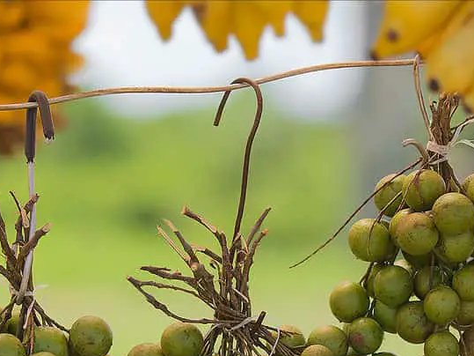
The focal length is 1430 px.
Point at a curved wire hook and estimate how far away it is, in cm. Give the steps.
Location: (248, 144)
Edges: (233, 240), (246, 77)
Span in the image = sqrt((246 - 233)**2 + (240 - 77)**2) = 164 px
Physical span ~ 11.2 cm
Depth = focal length * physical span / span in the image = 1430 * 11.2 / 164 = 97.7 cm
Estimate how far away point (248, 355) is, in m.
0.99
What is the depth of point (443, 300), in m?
0.99
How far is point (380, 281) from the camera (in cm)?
101.7
